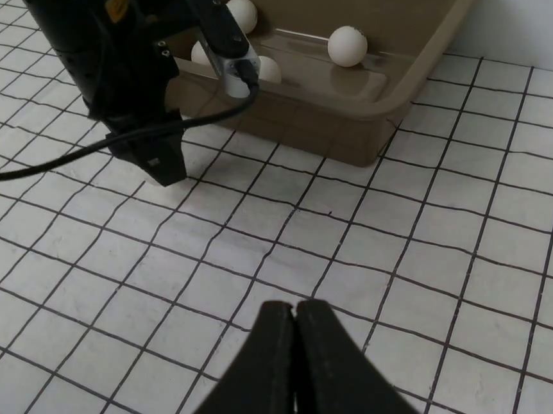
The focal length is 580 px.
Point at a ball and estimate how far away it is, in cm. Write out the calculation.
Location: (348, 41)
Opposite edges: (347, 26), (347, 66)
Size in pixels = 66 - 26 = 40 px
Real size ≈ 4.0 cm
Distance from the camera = focal length × real size / size in pixels = 580 × 4.0 / 40 = 58.0 cm
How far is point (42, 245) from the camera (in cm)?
50.2
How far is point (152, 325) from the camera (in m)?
0.433
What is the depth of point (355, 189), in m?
0.500
